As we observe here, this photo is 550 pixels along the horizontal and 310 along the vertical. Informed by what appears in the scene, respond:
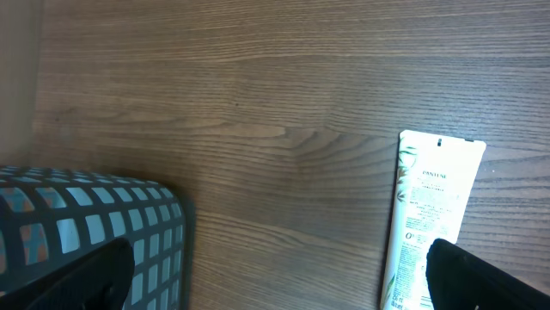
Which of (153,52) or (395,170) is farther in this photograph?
(153,52)

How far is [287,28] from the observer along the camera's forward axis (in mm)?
347

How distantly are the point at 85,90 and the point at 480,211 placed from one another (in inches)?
22.53

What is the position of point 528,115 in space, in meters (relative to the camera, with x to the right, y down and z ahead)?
(0.245, -0.039, 0.269)

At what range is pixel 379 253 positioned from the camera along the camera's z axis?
30.8 centimetres

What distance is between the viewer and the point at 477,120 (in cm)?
28.2

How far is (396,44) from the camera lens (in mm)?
308

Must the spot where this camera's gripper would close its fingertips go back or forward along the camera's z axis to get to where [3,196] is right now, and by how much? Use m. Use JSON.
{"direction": "forward", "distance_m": 0.080}

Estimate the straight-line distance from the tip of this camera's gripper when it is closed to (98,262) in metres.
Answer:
0.052

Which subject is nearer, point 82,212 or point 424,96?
point 82,212

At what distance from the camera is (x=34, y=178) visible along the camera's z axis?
232 millimetres

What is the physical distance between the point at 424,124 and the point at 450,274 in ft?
0.828

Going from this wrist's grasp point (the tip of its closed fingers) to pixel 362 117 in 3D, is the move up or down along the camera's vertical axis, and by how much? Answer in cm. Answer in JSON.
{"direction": "up", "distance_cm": 7.8}

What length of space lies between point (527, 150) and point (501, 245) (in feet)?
0.318

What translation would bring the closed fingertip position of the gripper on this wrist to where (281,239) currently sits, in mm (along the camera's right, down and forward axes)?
(7, 69, 249)

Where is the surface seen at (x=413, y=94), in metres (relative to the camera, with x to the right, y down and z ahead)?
(0.149, -0.067, 0.302)

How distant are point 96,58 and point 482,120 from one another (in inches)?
21.29

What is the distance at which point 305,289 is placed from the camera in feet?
1.095

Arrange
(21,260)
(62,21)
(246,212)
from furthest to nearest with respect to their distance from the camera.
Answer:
(62,21) > (246,212) > (21,260)

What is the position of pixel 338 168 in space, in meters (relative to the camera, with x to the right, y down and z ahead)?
(0.071, 0.014, 0.325)

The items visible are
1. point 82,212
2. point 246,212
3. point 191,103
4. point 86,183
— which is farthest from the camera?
point 191,103

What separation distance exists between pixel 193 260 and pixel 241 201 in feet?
0.365

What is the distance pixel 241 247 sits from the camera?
0.360 metres

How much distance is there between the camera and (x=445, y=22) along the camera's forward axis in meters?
0.293

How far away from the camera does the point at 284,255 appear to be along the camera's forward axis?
13.46 inches

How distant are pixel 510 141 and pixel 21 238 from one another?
0.407 m

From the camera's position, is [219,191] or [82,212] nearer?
[82,212]
